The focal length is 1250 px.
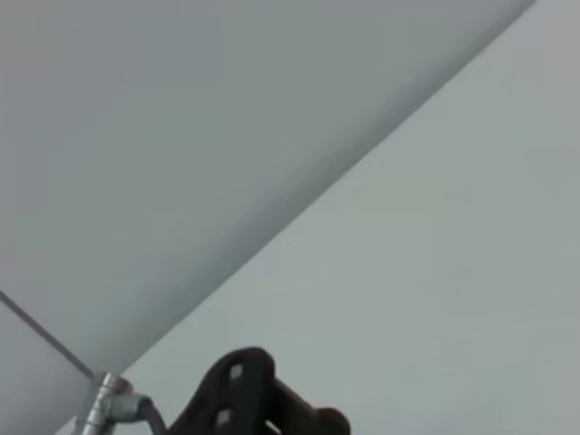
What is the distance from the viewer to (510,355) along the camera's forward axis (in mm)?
543

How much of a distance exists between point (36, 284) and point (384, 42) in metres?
0.241

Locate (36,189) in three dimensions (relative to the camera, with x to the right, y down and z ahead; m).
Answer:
(-0.135, -0.015, 0.675)

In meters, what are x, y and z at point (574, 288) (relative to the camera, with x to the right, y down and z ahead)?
(0.125, 0.031, 0.548)

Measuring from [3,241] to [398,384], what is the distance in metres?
0.238

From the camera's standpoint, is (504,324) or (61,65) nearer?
(504,324)

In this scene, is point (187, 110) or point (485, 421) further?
point (187, 110)

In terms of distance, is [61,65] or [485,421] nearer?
[485,421]

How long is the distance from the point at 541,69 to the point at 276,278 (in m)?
0.186

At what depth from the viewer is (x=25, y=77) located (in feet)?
2.133

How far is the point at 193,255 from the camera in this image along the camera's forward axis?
2.395 feet

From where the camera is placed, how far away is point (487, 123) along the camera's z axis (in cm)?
68.1

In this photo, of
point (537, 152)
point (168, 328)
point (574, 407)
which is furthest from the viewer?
point (168, 328)

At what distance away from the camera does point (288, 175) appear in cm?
73.6

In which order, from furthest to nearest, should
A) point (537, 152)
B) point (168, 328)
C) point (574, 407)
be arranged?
point (168, 328) > point (537, 152) > point (574, 407)

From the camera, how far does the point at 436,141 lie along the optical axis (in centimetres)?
69.9

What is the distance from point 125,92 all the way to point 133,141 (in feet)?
0.094

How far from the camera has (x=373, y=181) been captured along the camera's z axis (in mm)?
705

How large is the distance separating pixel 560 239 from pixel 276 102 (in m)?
0.205

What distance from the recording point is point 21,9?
25.03 inches

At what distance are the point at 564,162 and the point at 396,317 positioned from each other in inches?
4.47

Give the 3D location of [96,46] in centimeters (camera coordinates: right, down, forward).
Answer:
(-10.1, -8.9, 65.9)

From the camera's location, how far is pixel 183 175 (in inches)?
27.84
